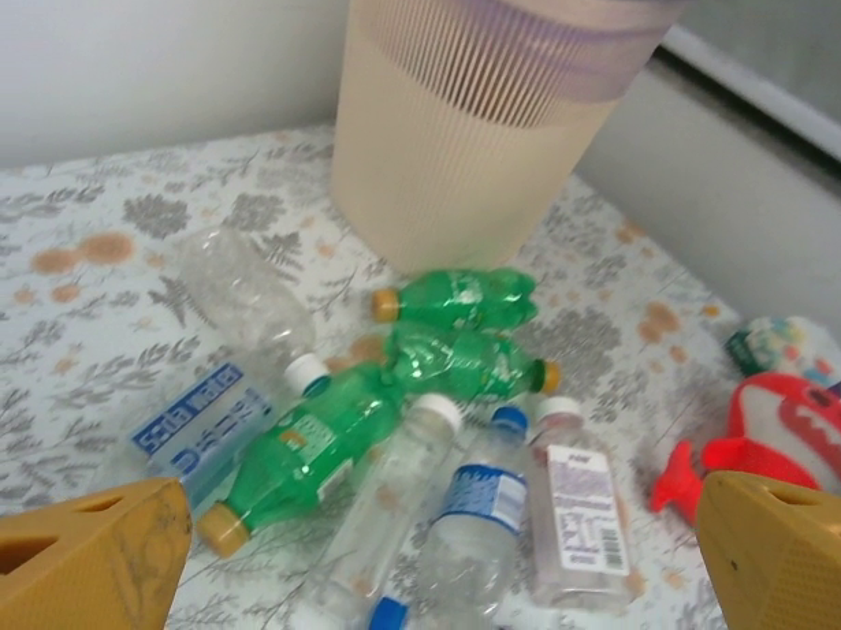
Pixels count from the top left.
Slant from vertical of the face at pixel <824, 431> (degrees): 77 degrees
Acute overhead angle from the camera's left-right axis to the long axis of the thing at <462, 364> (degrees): 1 degree
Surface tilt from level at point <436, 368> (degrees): 35 degrees
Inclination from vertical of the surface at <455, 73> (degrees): 4 degrees
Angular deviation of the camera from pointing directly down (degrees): 43 degrees
